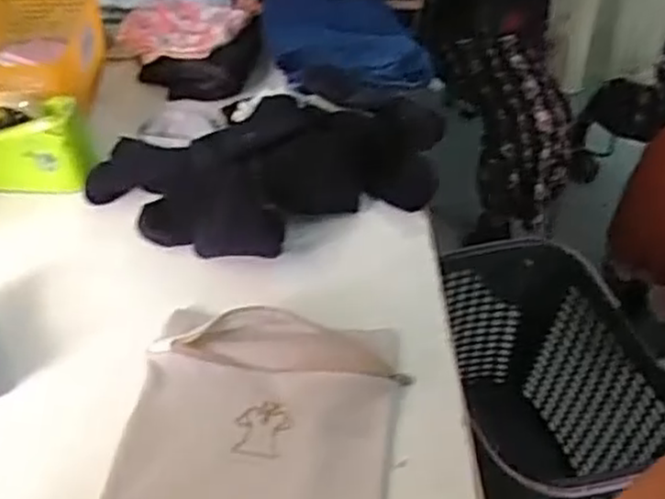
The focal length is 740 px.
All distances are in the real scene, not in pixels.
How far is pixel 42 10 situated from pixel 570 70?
0.948 m

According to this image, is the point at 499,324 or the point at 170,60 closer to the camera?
the point at 170,60

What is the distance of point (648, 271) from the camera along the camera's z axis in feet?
4.888

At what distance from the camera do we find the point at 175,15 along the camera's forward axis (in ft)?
3.784

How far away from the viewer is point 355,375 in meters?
0.702

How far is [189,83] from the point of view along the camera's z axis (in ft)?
3.610

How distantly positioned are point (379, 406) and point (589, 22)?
0.999m

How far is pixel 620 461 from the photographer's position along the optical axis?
1266 millimetres

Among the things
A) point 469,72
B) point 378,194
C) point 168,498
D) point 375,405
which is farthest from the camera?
point 469,72

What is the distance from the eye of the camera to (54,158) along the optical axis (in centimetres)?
89.9

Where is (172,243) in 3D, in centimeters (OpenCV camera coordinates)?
(-18.7, -0.7, 85.2)

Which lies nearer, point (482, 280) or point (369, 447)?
point (369, 447)

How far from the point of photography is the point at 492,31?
1.487 meters

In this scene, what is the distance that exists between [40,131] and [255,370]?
41.0 cm

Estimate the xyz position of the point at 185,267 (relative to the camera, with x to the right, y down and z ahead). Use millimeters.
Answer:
(-169, 21, 837)

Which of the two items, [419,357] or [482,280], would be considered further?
[482,280]

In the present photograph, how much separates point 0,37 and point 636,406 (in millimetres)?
1186

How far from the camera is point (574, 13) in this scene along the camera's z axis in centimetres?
139.2

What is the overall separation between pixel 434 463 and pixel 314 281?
243 millimetres

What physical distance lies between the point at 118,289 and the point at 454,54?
941 mm

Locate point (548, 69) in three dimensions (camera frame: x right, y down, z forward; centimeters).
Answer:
(40.3, -33.8, 143.2)

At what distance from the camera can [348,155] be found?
91.1 centimetres

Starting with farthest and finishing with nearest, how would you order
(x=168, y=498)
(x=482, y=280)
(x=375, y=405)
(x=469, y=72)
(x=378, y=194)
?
(x=469, y=72) > (x=482, y=280) > (x=378, y=194) > (x=375, y=405) > (x=168, y=498)
